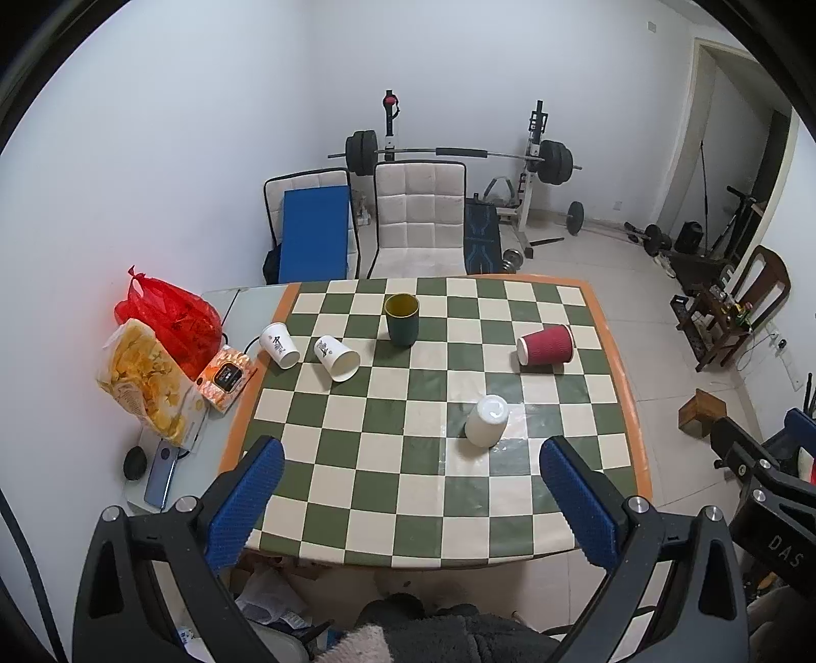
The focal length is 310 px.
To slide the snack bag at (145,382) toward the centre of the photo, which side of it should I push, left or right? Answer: left
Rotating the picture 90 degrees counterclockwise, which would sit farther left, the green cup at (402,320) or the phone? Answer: the green cup
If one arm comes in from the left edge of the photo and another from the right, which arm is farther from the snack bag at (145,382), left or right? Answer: right
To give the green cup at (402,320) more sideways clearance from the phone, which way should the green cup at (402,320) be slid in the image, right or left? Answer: right
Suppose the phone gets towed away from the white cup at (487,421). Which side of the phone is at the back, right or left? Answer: right
